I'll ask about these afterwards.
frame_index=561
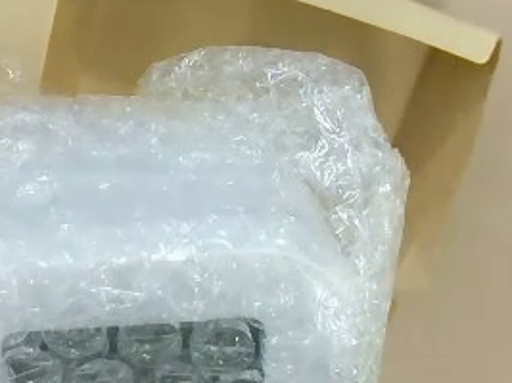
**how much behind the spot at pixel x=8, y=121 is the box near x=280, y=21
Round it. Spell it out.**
Twenty-five centimetres.

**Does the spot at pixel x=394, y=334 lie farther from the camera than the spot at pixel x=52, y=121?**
Yes.

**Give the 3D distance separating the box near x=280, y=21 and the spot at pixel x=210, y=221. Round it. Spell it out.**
Twenty-eight centimetres.

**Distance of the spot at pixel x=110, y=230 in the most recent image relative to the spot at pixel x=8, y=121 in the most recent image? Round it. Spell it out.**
Three centimetres.

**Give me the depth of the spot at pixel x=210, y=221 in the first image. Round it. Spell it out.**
Ten centimetres.

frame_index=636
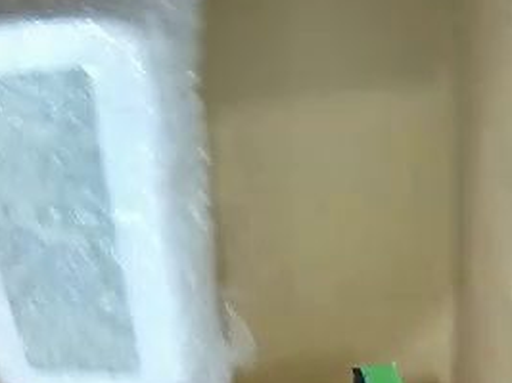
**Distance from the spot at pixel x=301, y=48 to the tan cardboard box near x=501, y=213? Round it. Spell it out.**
Eight centimetres.

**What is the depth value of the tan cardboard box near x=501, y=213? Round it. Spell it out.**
Nineteen centimetres.

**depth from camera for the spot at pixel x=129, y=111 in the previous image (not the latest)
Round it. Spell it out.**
Eleven centimetres.

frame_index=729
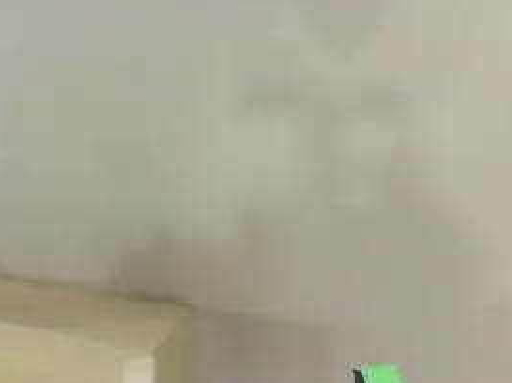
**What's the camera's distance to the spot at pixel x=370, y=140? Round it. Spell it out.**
Thirty-eight centimetres.

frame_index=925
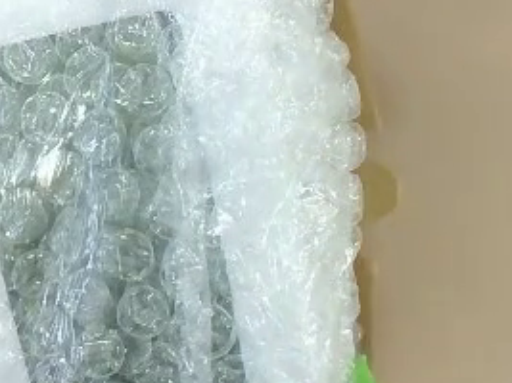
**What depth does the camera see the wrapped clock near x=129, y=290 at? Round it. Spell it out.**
Twelve centimetres.

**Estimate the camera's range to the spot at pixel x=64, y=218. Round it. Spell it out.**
Eleven centimetres.

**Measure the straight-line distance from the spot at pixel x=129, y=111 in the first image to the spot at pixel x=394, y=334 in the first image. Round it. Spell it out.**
Thirty-six centimetres.

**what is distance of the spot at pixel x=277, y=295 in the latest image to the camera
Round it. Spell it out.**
Twelve centimetres.

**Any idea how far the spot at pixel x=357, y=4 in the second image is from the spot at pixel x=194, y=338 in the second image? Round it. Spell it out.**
Twelve centimetres.

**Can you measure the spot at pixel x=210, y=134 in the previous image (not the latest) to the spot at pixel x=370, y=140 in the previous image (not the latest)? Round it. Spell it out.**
Nine centimetres.

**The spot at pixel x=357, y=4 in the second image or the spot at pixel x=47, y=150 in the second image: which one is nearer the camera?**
The spot at pixel x=47, y=150 in the second image.

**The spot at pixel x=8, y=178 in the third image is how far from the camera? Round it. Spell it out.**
Forty centimetres.

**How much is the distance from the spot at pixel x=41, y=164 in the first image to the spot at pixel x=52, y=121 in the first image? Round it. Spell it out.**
One centimetre.

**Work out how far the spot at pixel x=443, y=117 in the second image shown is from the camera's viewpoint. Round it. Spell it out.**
Twenty-three centimetres.

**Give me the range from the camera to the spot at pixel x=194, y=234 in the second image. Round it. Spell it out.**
Twenty-one centimetres.

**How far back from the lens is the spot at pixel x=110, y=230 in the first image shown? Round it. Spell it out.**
Nine centimetres.

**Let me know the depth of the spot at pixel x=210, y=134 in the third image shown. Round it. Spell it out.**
Thirty-nine centimetres.

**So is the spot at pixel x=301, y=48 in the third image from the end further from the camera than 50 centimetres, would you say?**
No.

